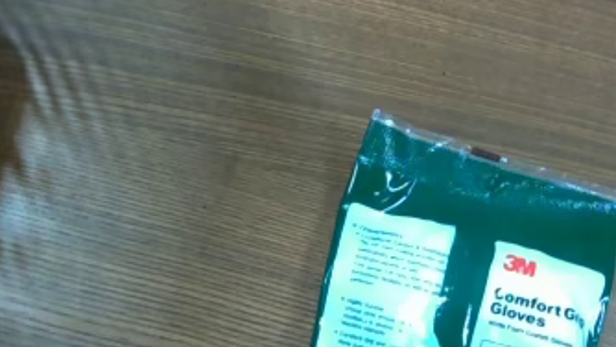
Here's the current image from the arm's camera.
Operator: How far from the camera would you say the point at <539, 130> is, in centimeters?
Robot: Approx. 31.3 centimeters.
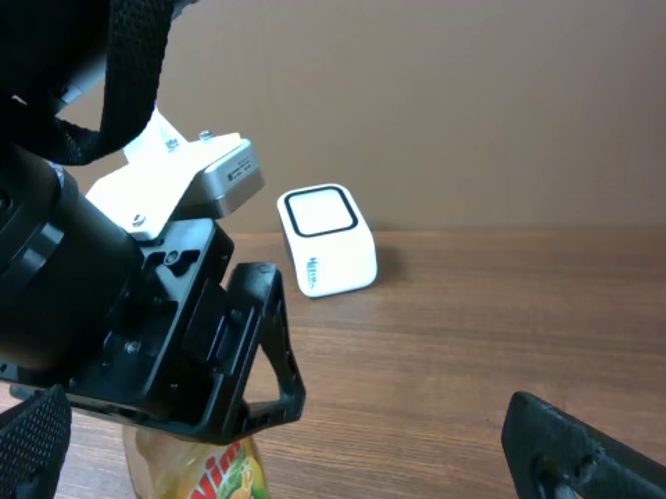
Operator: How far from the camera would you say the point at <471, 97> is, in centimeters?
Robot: Approx. 54.5 centimeters.
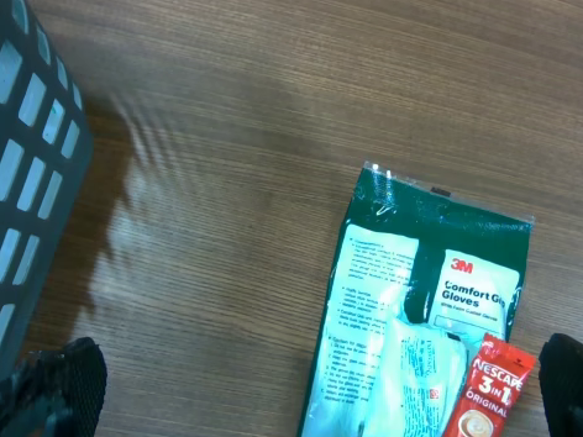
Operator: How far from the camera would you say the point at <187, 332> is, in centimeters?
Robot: Approx. 27.0 centimeters.
